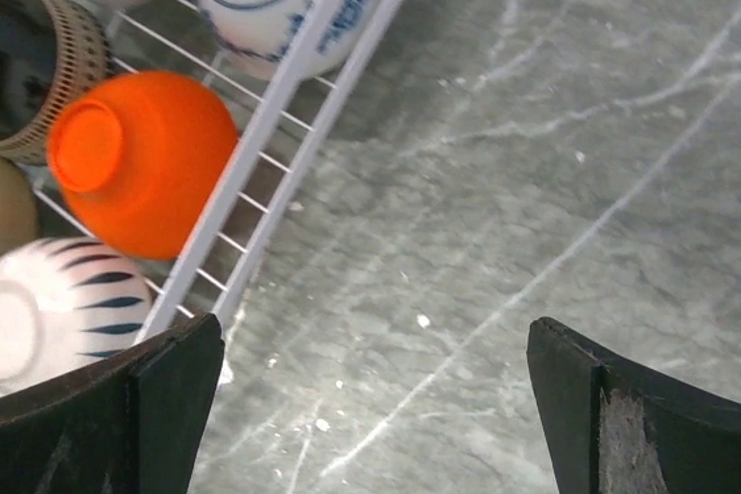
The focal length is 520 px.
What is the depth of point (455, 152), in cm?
31.3
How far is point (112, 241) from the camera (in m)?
0.297
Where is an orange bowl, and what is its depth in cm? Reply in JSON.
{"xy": [139, 152], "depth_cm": 26.2}
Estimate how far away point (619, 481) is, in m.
0.095
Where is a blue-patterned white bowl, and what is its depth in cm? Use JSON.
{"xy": [59, 306], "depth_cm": 27.9}
